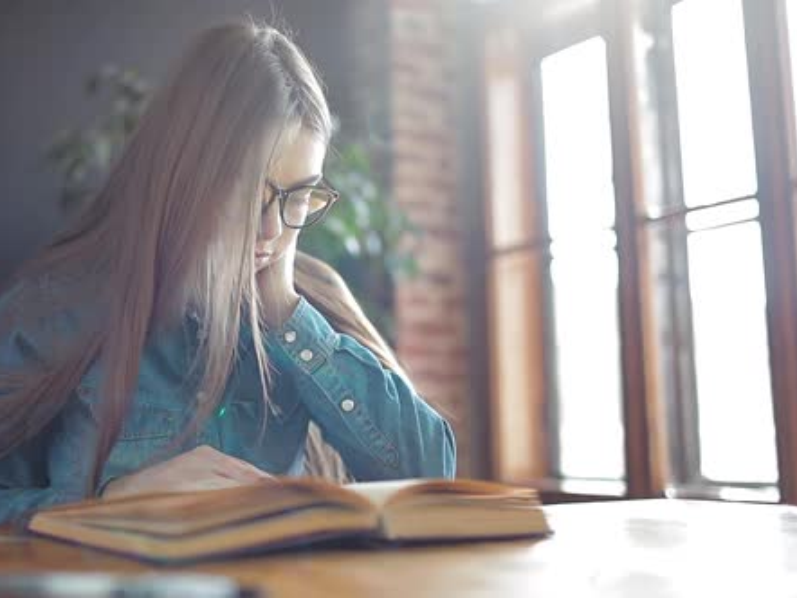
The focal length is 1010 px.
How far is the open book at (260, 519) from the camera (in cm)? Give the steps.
Edges: (29, 532), (539, 496)
Actual size: about 37.7 cm
Size in the image = sqrt((539 - 29)^2 + (532 - 496)^2) = 511 px
Depth = focal length * actual size / size in the image = 1010 * 37.7 / 511 = 74.5 cm
